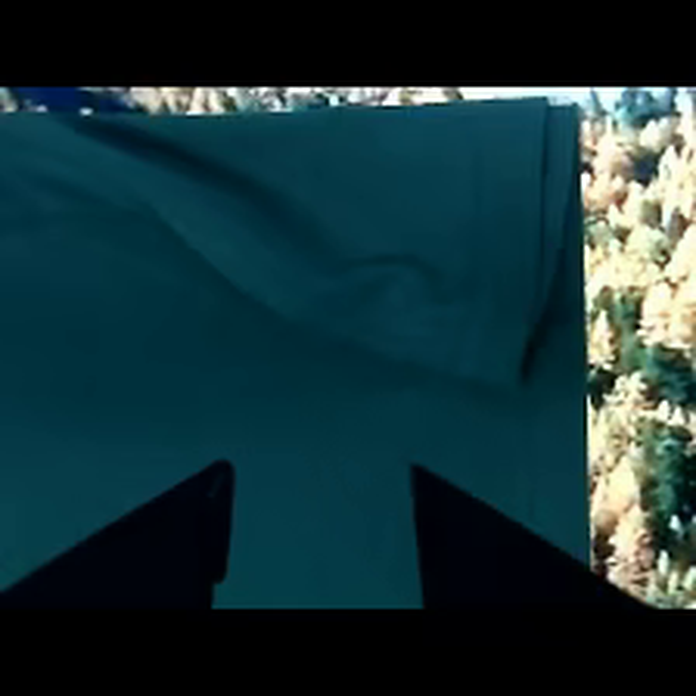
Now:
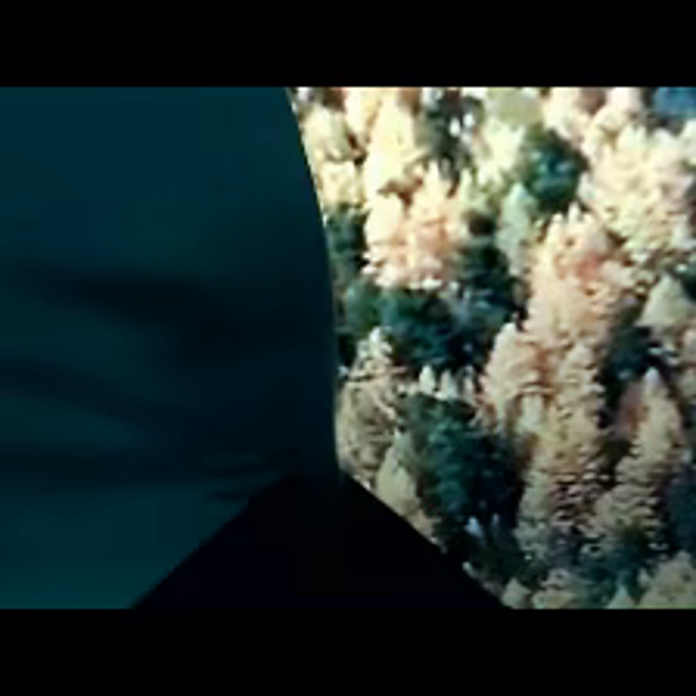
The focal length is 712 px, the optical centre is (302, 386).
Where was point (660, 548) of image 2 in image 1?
out of view
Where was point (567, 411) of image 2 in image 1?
out of view
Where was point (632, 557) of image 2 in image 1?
out of view
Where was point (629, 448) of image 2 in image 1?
out of view
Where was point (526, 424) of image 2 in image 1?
out of view
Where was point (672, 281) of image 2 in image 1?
out of view
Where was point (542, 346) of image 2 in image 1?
out of view
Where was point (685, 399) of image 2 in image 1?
out of view
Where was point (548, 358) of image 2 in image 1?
out of view
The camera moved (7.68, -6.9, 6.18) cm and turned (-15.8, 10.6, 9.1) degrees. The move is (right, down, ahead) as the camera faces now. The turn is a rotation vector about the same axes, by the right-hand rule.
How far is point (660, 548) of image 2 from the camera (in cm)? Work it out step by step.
In image 1: out of view, so can't triangulate
Depth ≈ 21.8 cm
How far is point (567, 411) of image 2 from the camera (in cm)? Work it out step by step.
In image 1: out of view, so can't triangulate
Depth ≈ 20.4 cm
